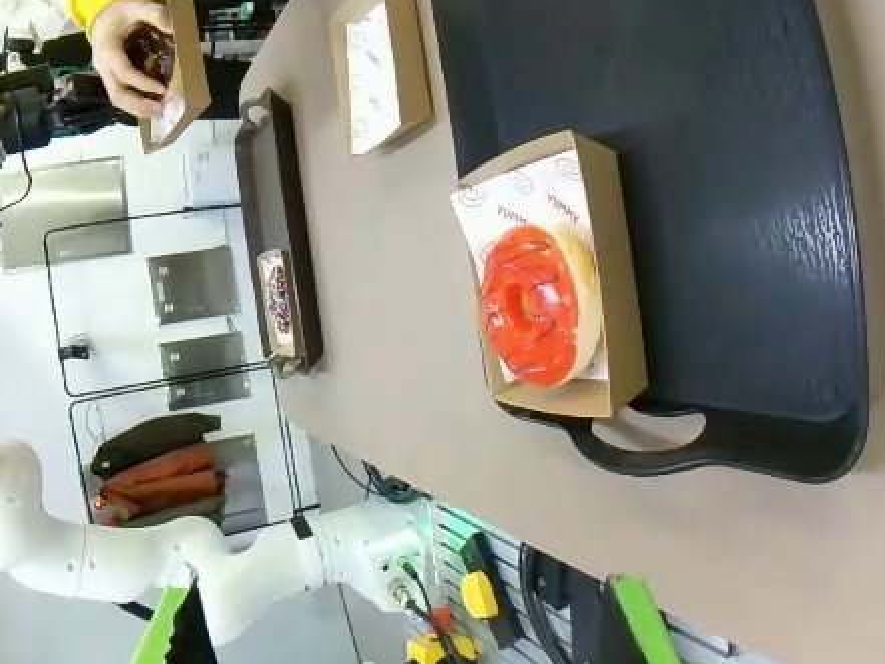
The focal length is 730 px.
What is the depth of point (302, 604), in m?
4.66
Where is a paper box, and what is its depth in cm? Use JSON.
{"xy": [556, 179], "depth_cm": 36.7}
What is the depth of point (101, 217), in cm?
401.6
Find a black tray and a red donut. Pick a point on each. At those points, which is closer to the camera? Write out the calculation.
Black tray: at (647, 27), depth: about 31.0 cm
Red donut: at (538, 293), depth: about 39.5 cm
Compare the depths: 31.0 < 39.5
Closer to the camera: black tray
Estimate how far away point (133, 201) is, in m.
4.07
